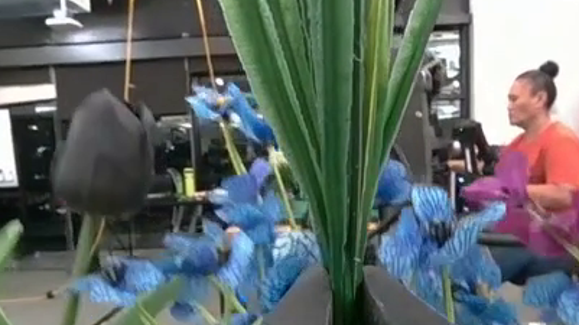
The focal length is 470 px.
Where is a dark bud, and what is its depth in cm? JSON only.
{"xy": [103, 159], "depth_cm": 16.3}
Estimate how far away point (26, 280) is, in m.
4.240
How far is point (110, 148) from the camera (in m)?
0.164
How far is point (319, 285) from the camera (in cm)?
9.4
